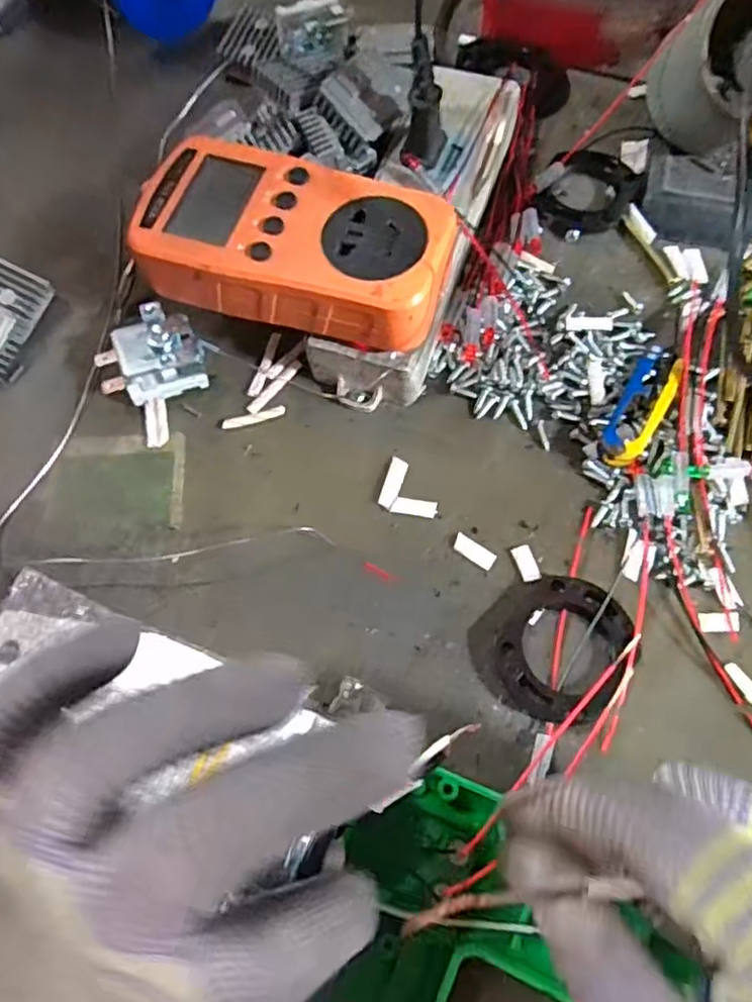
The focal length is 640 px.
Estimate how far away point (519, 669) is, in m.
0.256
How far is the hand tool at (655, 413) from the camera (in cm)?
29.1
